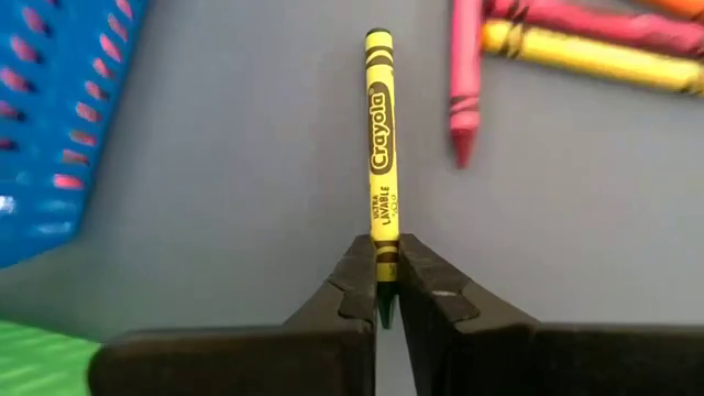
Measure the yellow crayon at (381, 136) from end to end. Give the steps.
True size ≈ 9.0 cm
Endpoints: (379, 28), (387, 328)
Apparent size = √((387 - 379)² + (328 - 28)²) = 300 px
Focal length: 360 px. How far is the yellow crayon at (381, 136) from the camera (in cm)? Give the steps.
Distance = focal length · true size / apparent size = 360 · 9.0 / 300 = 10.8 cm
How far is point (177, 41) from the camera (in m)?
0.122
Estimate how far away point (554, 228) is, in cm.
11.6
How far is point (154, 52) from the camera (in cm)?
12.1
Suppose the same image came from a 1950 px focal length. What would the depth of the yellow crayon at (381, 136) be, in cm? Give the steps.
Distance = focal length · true size / apparent size = 1950 · 9.0 / 300 = 58.5 cm
